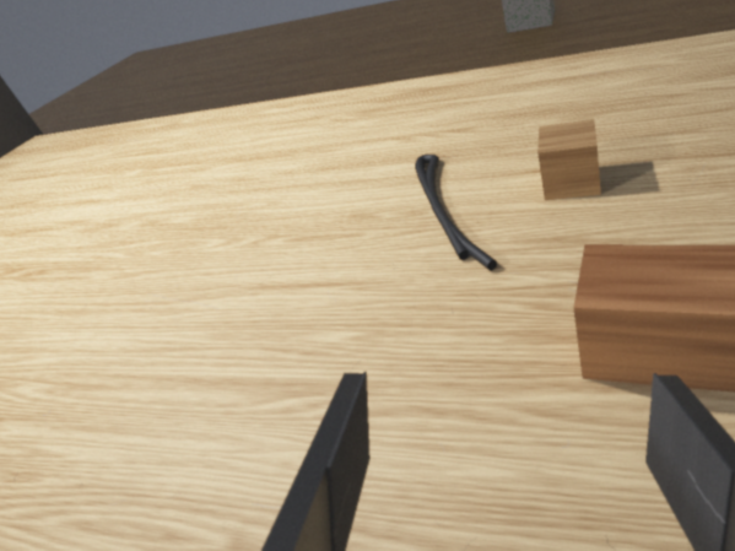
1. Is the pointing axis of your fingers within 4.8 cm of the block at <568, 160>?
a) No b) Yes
a) No
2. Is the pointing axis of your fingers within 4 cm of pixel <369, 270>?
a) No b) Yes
a) No
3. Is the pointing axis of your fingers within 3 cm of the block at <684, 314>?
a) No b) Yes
a) No
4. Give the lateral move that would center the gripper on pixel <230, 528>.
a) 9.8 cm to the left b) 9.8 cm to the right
a) 9.8 cm to the left
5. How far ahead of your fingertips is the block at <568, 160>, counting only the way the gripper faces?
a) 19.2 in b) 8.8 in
b) 8.8 in
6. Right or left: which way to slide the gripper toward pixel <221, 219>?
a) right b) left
b) left
